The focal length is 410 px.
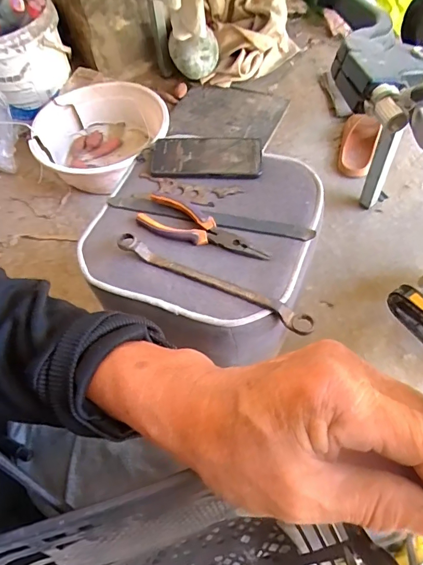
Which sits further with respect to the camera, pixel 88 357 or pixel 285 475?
pixel 88 357

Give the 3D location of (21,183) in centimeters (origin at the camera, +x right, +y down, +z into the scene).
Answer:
(-49.3, -25.5, 105.9)

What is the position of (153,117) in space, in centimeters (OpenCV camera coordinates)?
(-14.8, -42.0, 104.4)

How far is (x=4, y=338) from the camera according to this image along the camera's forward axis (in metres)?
0.25

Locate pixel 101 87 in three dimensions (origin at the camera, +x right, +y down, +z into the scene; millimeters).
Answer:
(-278, -494, 1036)

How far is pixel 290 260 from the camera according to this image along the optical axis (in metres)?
0.52

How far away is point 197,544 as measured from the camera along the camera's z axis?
298 millimetres

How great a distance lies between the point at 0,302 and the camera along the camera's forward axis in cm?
26.2

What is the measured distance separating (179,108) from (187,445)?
3.653 ft

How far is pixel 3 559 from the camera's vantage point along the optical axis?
21.6 centimetres

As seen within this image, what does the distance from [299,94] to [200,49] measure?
292mm

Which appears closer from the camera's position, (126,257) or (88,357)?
(88,357)

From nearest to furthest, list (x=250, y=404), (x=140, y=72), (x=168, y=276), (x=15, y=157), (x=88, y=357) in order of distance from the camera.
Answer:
(x=250, y=404) → (x=88, y=357) → (x=168, y=276) → (x=15, y=157) → (x=140, y=72)

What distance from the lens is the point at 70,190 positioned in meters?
1.03

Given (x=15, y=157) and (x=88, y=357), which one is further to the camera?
(x=15, y=157)

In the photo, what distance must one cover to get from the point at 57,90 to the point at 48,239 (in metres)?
0.40

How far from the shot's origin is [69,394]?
219 millimetres

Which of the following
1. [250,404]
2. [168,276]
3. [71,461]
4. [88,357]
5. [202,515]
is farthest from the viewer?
[168,276]

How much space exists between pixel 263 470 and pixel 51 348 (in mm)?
134

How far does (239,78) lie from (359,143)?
0.38 meters

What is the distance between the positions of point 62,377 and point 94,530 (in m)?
0.09

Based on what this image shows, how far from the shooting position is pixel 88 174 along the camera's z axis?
3.085ft

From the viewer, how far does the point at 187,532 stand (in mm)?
276
